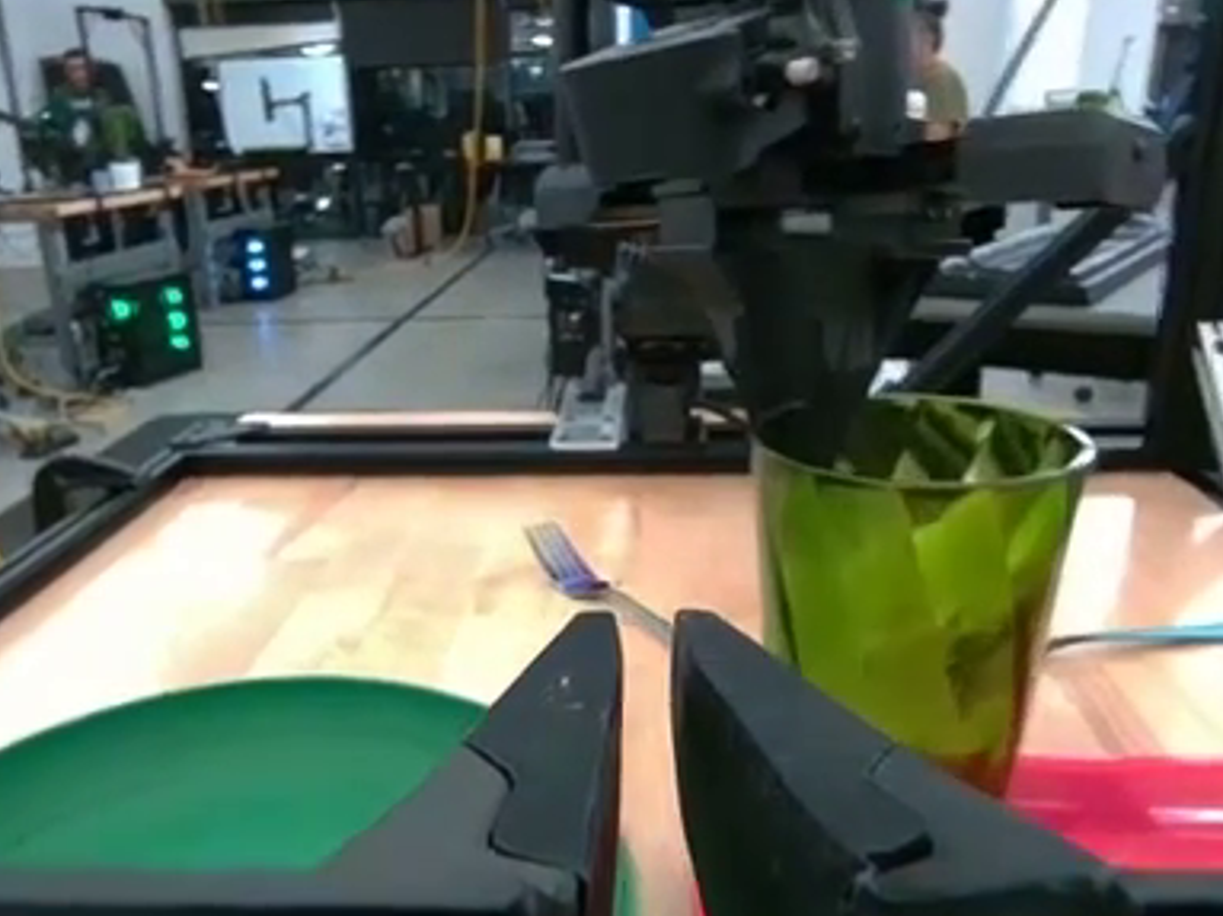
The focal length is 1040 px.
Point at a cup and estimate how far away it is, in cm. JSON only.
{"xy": [911, 521], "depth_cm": 25.1}
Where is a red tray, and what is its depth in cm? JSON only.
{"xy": [1160, 815], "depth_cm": 36.0}
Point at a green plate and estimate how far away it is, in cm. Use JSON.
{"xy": [301, 751], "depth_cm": 39.5}
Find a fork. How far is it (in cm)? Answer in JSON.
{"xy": [569, 576], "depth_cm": 58.8}
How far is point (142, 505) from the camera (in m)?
0.717
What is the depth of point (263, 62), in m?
4.981
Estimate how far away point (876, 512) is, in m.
0.253
